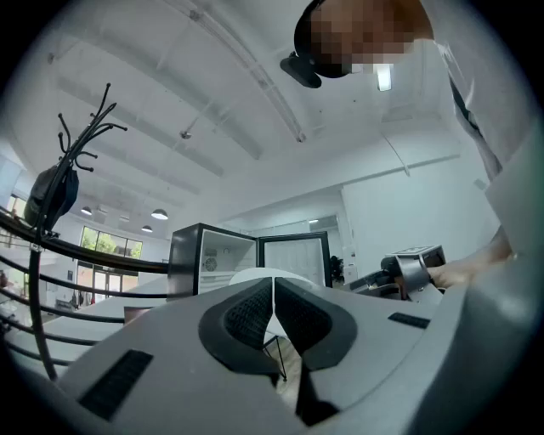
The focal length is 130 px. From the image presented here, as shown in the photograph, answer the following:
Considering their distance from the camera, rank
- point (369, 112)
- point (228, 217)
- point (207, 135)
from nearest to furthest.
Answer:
point (369, 112) → point (207, 135) → point (228, 217)

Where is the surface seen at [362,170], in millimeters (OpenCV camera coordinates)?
(1834, -952, 2228)

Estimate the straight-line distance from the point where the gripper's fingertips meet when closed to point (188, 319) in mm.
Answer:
81

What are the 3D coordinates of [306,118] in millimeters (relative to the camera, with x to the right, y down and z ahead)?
(799, -2330, 2551)

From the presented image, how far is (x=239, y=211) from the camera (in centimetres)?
376.6

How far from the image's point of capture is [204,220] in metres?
4.554

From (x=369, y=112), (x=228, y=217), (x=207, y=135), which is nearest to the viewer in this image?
(x=369, y=112)

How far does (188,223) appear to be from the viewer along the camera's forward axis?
16.902 feet

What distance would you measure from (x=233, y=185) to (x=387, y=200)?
416.2 centimetres

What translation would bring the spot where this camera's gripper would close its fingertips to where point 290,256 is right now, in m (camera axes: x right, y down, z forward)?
(0.115, 0.221, 0.756)

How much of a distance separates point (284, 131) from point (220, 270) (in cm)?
342.1

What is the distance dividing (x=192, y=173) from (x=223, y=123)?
2.302 m

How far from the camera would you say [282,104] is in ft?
7.044

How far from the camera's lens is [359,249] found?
212.4 cm

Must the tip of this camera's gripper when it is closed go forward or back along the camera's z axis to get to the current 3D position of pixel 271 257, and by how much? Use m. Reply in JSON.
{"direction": "forward", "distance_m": 0.800}

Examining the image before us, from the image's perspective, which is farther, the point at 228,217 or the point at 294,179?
the point at 228,217

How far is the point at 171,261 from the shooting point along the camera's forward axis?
0.771 m

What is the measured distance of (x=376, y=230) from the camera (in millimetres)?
2022

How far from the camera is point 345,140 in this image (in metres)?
2.525

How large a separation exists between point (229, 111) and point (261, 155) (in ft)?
5.242

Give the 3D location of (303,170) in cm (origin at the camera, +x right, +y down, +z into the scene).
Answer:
(73.5, -112.8, 296.0)

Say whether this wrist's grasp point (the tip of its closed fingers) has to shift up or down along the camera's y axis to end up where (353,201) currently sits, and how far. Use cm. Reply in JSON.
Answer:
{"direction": "up", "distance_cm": 35.6}

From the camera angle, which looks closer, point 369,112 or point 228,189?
point 369,112

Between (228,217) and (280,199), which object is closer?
(280,199)

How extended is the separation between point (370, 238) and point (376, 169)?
137.8 cm

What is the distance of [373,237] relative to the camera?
2.028m

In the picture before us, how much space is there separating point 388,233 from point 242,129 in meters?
3.974
